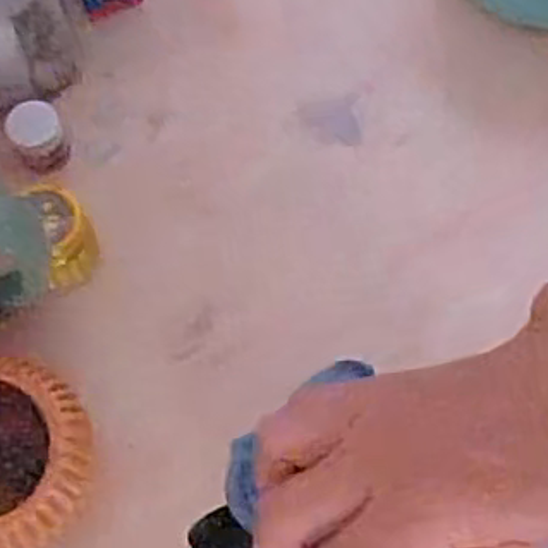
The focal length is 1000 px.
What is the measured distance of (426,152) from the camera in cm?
70.5

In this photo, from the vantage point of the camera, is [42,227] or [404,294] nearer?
[42,227]

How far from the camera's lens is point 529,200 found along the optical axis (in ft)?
2.232

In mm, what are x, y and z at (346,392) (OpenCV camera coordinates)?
(25, 40, 336)

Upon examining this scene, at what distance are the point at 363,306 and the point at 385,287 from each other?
0.068 feet

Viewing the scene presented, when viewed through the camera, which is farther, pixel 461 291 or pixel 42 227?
pixel 461 291

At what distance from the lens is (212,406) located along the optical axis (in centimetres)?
62.2

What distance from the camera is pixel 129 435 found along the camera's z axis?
0.609m

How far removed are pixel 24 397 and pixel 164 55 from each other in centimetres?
29.6

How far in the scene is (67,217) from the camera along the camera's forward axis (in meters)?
0.603

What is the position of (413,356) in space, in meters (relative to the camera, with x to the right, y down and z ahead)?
(0.090, 0.054, 0.639)

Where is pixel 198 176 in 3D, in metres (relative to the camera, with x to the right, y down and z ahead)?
(-0.051, -0.066, 0.679)

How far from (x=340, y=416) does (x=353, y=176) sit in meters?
0.387

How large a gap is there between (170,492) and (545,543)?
342mm

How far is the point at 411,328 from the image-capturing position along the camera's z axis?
648 millimetres

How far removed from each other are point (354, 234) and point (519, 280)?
0.375 ft

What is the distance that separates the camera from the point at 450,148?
70.5 centimetres

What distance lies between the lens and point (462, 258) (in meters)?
0.666

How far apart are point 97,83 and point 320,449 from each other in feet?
1.444

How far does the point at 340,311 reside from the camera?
0.652m
